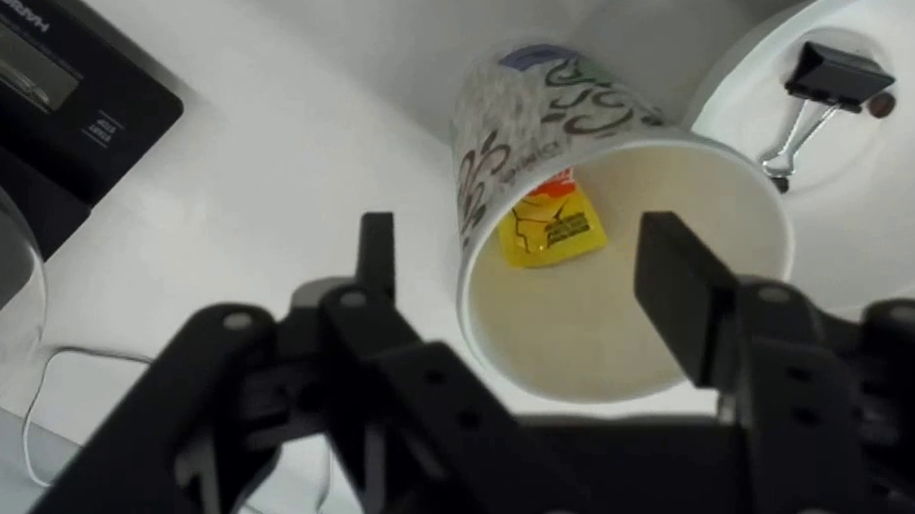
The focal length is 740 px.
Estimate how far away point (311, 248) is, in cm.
31.0
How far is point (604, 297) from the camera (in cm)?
22.2
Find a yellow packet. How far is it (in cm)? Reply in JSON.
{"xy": [556, 221], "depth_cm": 23.9}
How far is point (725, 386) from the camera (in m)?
0.13
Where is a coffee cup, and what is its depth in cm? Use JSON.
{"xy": [608, 180], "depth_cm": 24.2}
